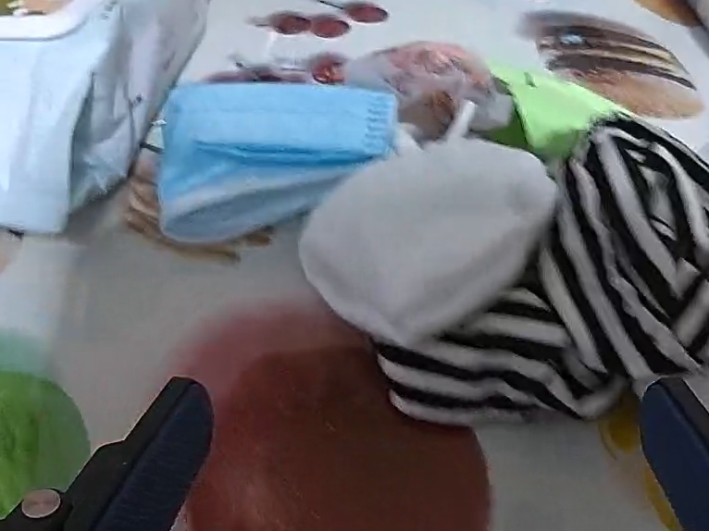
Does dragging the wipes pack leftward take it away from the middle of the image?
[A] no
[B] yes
B
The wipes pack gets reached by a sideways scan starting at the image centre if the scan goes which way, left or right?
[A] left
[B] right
A
